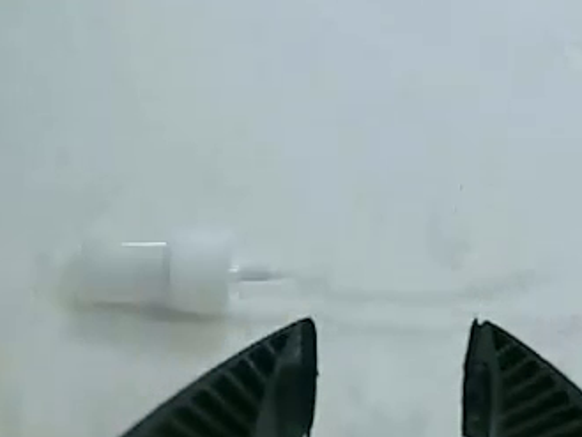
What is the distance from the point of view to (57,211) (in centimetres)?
26.6

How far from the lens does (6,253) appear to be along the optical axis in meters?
0.256

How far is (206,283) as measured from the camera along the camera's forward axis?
239 mm

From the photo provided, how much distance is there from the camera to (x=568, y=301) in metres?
0.246

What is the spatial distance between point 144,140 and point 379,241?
0.091 meters

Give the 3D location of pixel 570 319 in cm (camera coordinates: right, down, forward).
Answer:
(8.7, 3.2, 24.2)

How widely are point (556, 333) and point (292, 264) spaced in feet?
0.279

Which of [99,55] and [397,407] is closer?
[397,407]

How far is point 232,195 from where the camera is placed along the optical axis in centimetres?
26.9

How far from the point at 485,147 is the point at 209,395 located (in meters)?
0.198

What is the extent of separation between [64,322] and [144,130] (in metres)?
0.078

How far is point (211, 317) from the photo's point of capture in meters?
0.237

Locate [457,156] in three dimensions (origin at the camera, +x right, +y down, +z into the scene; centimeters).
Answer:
(6.0, -2.2, 28.3)

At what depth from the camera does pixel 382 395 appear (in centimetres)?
22.3

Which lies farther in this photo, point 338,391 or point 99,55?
point 99,55

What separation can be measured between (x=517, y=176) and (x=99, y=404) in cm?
15.7

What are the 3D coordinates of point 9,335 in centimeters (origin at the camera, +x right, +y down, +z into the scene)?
(-7.9, 3.3, 23.9)

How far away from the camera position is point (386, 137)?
287 mm

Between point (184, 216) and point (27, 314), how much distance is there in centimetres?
5.5

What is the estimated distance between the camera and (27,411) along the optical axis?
0.225 metres
